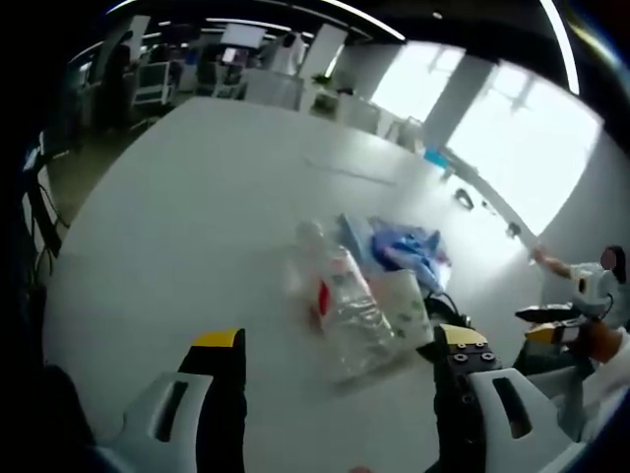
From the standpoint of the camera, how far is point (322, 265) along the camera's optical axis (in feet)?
0.650

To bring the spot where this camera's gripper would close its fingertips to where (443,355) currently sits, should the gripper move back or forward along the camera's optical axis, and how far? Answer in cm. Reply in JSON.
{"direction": "back", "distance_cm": 5.2}

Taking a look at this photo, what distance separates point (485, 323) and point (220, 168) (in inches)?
22.90

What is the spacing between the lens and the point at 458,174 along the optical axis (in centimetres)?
228.1

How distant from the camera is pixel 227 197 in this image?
0.277 meters

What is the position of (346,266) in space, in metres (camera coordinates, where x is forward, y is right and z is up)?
(0.197, 0.013, -0.024)

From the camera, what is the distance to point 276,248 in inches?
9.88

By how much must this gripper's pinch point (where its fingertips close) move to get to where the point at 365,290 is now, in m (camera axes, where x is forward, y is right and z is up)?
(0.065, 0.032, 0.006)

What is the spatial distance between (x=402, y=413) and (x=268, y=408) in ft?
0.448

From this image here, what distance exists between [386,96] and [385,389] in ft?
14.512

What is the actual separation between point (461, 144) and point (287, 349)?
306.4 centimetres

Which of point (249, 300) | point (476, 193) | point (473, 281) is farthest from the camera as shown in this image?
point (476, 193)

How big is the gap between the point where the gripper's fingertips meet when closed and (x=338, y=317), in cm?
5.1

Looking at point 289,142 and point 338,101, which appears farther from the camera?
point 338,101

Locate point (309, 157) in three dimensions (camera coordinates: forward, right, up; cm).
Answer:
(48.5, -5.8, 20.7)

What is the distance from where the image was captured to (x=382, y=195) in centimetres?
49.0

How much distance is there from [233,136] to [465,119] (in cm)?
300.5

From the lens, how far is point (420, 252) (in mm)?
313

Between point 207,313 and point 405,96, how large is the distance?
4088mm

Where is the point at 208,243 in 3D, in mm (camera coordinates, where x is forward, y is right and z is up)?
(212, -145, -3)

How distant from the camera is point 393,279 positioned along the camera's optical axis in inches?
8.00

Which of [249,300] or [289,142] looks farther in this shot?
[289,142]

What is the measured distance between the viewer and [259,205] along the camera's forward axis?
0.293m

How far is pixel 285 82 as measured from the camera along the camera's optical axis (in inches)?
45.72

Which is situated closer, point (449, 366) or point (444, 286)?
point (449, 366)

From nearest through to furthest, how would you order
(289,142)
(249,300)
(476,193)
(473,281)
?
(249,300)
(473,281)
(289,142)
(476,193)

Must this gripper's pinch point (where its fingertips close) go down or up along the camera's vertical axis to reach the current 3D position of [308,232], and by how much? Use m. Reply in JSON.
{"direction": "up", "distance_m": 0.061}
